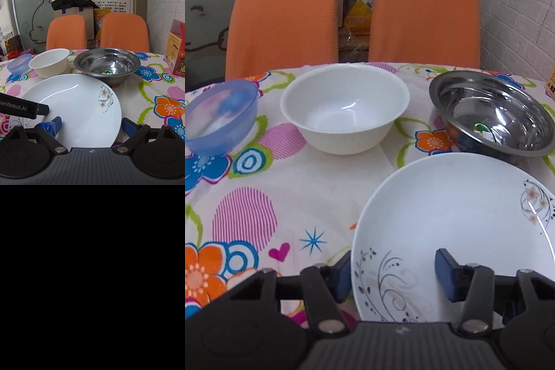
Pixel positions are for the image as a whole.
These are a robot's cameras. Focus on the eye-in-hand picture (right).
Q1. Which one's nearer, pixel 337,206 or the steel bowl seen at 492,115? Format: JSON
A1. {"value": "pixel 337,206"}

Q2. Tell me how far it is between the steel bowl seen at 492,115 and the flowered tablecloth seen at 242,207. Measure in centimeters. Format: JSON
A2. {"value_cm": 27.4}

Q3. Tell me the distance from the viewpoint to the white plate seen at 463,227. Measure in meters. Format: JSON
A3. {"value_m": 0.170}

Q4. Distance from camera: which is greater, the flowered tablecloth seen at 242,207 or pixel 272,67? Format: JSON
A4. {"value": "pixel 272,67"}

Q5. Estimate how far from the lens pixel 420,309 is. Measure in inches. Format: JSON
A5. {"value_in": 5.2}

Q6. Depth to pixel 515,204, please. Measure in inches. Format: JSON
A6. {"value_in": 6.8}

